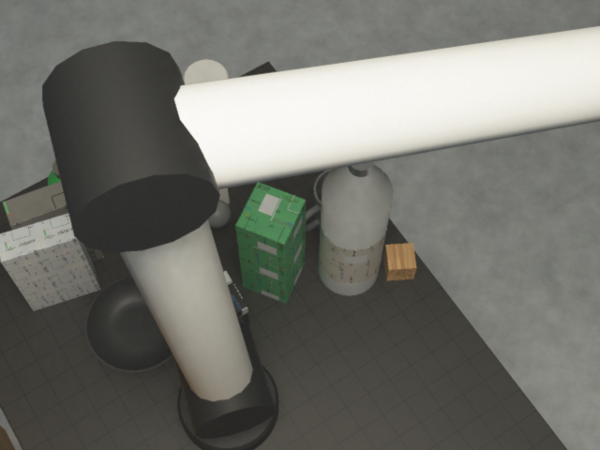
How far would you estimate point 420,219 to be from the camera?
7.939 feet

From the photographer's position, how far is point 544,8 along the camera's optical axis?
271.4cm

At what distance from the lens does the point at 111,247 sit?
0.689 meters

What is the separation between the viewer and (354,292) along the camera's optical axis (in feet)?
4.529

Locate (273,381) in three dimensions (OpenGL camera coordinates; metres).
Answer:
(-0.036, -0.209, -1.301)

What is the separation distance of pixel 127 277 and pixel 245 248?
204 millimetres

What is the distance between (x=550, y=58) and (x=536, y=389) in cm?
159.3

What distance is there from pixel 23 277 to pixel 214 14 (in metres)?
1.569

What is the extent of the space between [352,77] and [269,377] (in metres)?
0.672

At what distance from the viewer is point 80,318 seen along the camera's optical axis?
54.10 inches

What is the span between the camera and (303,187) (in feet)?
4.818

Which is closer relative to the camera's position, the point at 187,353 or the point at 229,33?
the point at 187,353

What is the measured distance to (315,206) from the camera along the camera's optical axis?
1375 mm

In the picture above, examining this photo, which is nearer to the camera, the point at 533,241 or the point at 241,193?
the point at 241,193

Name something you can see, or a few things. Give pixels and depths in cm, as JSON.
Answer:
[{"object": "cube", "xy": [399, 262], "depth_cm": 137.2}, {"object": "box", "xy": [48, 262], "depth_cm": 127.1}]

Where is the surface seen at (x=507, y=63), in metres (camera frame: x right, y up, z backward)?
(0.160, 0.124, -0.747)

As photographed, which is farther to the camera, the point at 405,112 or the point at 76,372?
the point at 76,372

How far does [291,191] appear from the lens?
4.808 ft
